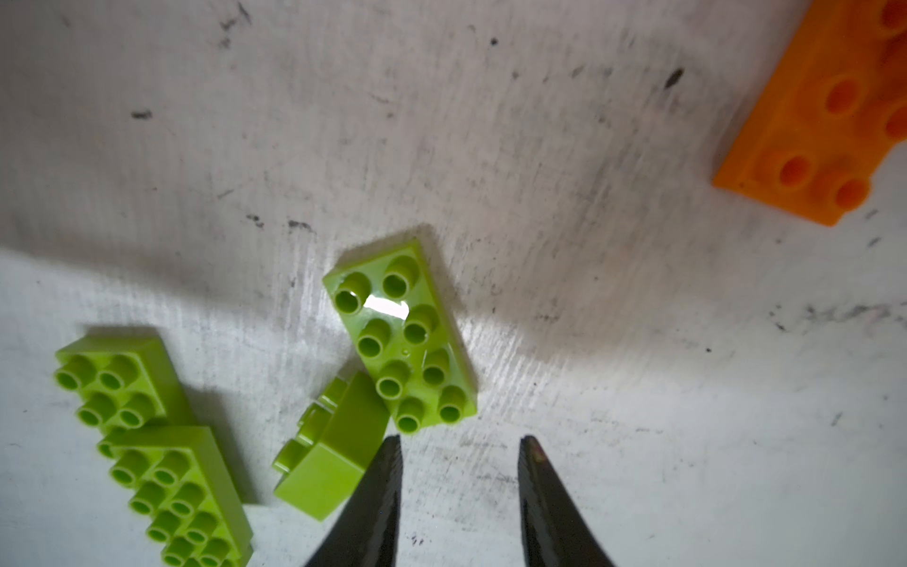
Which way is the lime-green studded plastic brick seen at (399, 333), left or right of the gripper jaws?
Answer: left
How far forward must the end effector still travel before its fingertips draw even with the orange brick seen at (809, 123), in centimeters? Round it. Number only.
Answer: 3
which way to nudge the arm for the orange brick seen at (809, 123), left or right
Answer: right
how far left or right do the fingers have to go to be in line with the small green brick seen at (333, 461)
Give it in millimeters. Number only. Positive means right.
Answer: -40
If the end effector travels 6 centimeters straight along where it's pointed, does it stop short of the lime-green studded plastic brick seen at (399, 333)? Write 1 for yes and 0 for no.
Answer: 0
